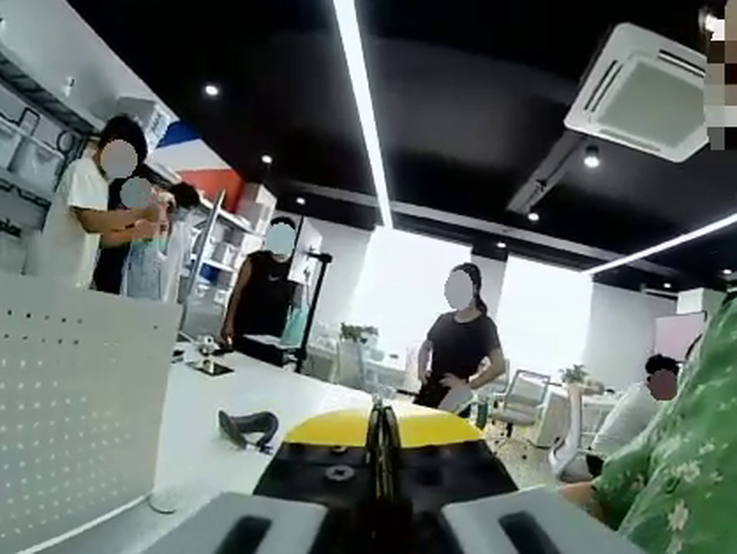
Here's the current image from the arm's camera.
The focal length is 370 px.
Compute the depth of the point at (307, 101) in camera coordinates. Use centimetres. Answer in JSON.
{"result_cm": 318.5}
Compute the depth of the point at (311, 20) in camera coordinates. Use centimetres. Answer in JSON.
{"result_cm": 205.4}
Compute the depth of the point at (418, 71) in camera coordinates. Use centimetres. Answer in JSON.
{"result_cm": 243.0}
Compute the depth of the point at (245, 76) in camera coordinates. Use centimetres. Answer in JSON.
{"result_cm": 292.5}
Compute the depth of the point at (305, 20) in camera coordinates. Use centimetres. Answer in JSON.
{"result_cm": 205.5}
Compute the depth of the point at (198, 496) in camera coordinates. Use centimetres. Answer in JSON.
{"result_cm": 57.6}
